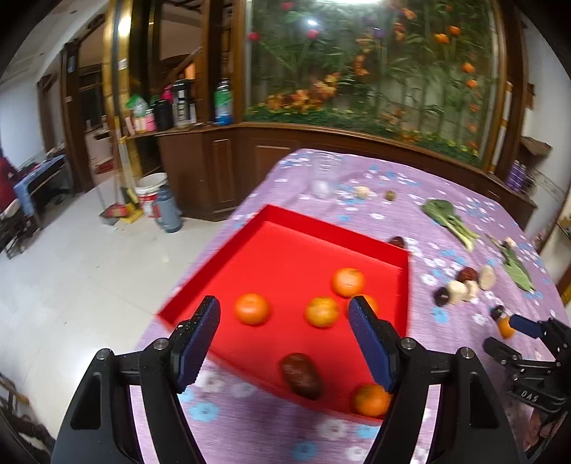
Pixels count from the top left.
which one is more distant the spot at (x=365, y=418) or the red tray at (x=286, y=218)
red tray at (x=286, y=218)
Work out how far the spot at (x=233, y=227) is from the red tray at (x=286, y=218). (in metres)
0.092
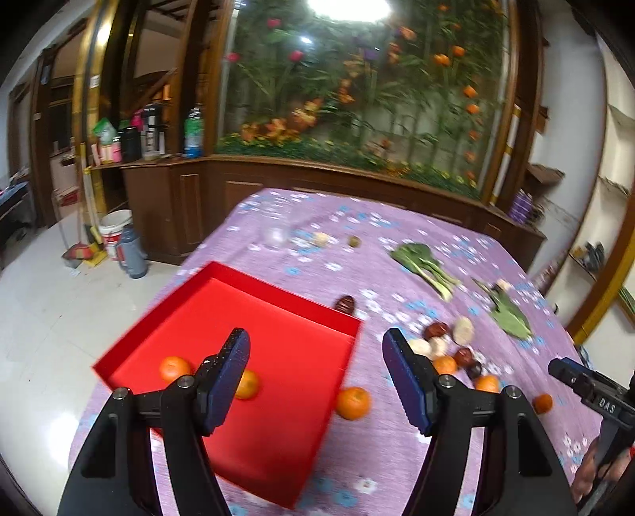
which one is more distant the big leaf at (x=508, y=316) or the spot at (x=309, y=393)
big leaf at (x=508, y=316)
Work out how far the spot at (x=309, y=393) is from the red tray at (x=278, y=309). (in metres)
0.130
